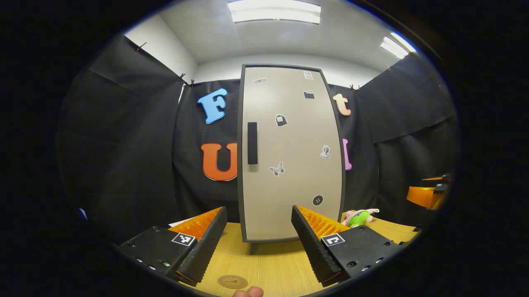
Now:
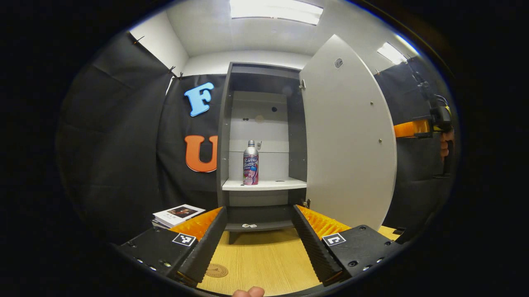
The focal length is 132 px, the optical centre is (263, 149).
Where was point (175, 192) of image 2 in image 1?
[193, 201]
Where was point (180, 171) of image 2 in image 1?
[198, 180]
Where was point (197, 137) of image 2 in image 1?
[214, 145]
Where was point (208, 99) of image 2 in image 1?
[223, 105]
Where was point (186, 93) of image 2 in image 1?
[199, 100]
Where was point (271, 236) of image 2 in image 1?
[294, 246]
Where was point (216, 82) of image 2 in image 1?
[230, 88]
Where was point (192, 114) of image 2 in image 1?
[207, 121]
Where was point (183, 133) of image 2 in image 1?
[199, 142]
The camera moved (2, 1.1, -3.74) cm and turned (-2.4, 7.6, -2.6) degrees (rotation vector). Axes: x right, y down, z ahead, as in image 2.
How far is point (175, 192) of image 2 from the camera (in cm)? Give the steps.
In image 1: (193, 201)
Lens distortion: too large to triangulate
Depth ~ 78.0 cm
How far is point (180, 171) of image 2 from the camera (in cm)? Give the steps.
In image 1: (198, 180)
Lens distortion: too large to triangulate
Depth ~ 79.4 cm
